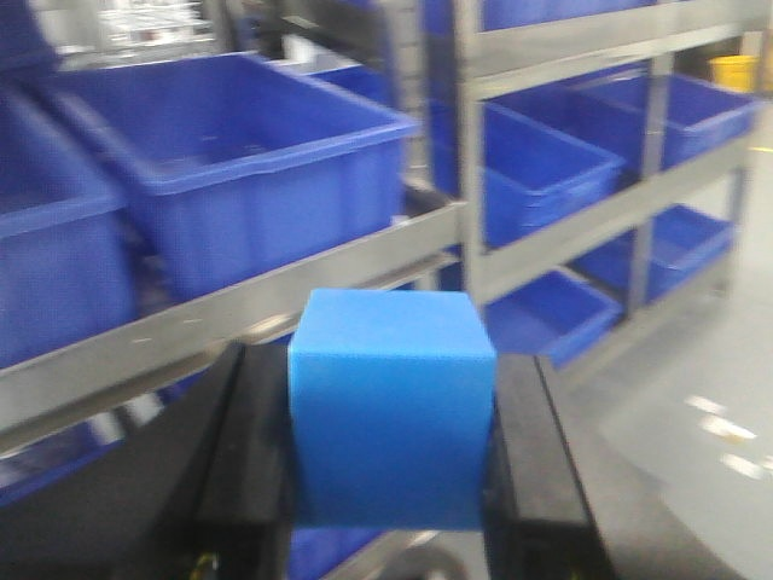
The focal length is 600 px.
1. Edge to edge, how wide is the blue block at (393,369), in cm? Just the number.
3.3
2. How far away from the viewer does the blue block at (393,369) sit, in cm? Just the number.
9.8
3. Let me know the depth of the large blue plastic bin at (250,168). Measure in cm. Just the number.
66.8
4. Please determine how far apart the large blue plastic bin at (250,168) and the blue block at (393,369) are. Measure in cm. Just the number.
60.0
